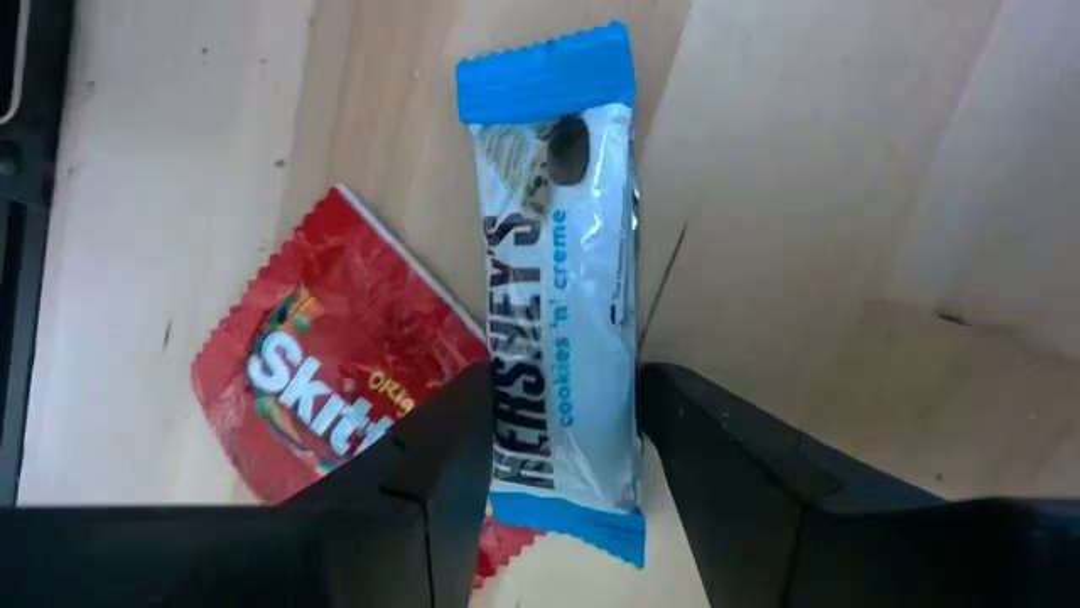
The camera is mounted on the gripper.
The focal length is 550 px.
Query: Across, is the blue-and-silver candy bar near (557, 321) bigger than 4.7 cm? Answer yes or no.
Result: no
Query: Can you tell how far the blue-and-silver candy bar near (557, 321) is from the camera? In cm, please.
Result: 9.5
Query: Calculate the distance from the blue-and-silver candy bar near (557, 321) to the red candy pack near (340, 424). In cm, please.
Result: 5.4
